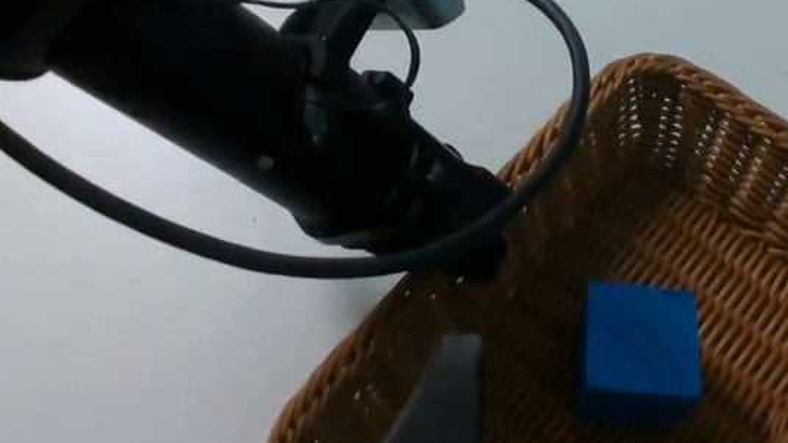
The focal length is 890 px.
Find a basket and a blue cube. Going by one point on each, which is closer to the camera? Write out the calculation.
Basket: at (687, 189), depth ≈ 49.0 cm
Blue cube: at (638, 336), depth ≈ 38.8 cm
Depths: 38.8 < 49.0
Closer to the camera: blue cube
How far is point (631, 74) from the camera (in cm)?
46.0
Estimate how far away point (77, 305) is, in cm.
45.5
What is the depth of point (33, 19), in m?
0.258
